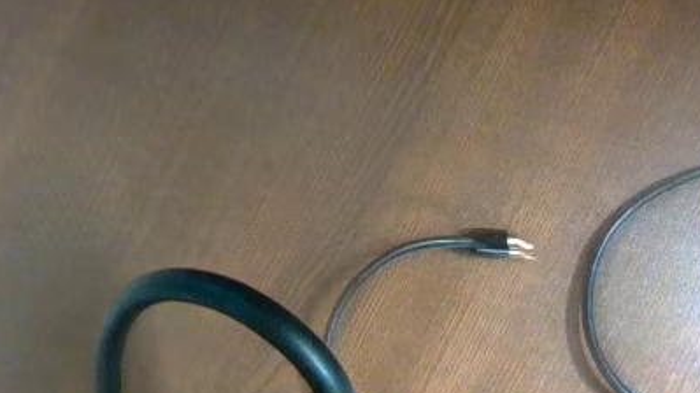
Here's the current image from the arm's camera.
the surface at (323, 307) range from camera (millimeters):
352
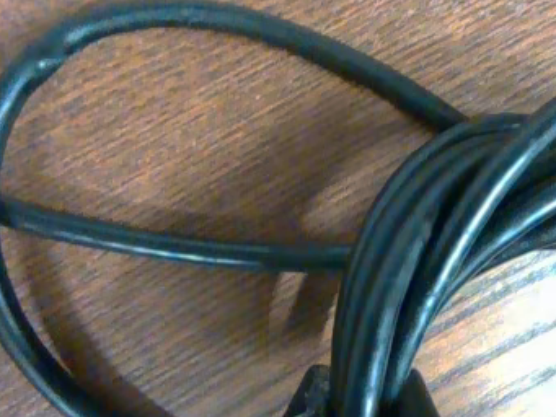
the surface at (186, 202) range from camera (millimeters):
117
